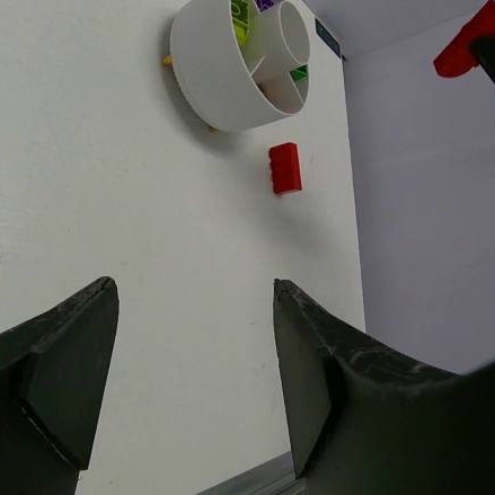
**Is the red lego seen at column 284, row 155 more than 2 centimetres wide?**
Yep.

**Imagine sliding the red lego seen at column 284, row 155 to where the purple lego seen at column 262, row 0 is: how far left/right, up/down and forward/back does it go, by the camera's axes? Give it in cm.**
4.3 centimetres left / 14.1 centimetres up / 12.0 centimetres back.

